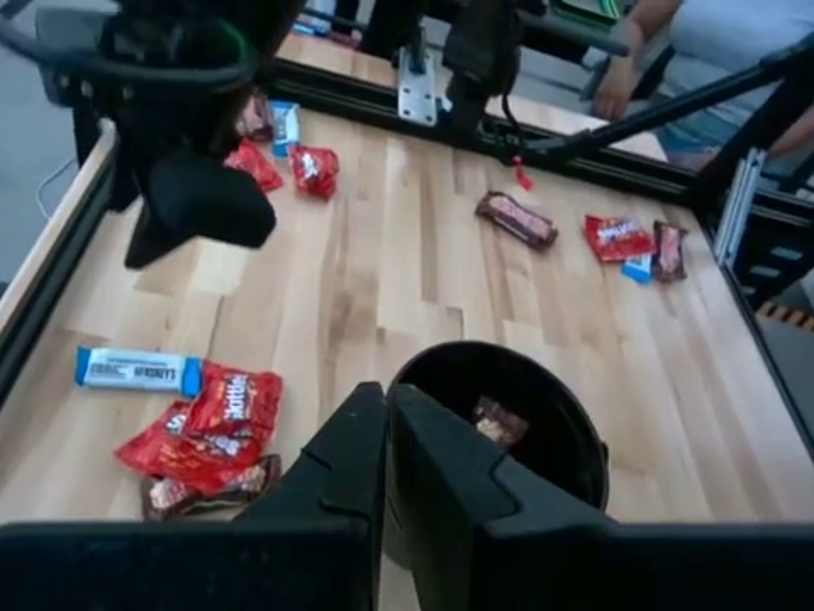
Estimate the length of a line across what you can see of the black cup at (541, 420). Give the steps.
Physical size: about 13.1 cm
Edges: (427, 350), (606, 461)
Apparent size = sqrt((606 - 427)^2 + (461 - 350)^2) = 211 px
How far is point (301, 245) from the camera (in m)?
0.558
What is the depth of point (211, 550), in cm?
3.5
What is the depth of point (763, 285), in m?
0.858
